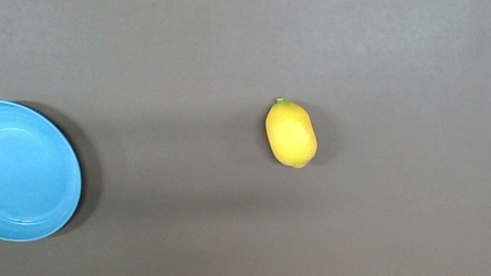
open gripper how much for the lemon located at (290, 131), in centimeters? The lemon located at (290, 131) measures 5.9 cm across.
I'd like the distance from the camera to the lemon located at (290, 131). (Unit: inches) The lemon located at (290, 131) sits 20.9 in from the camera.
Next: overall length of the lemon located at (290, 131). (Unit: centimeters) Measured end to end, the lemon located at (290, 131) is approximately 9.5 cm.
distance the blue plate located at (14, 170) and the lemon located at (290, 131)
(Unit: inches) The actual distance between the blue plate located at (14, 170) and the lemon located at (290, 131) is close to 15.5 in.
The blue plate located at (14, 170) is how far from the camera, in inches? The distance between the lens and the blue plate located at (14, 170) is 23.2 in.
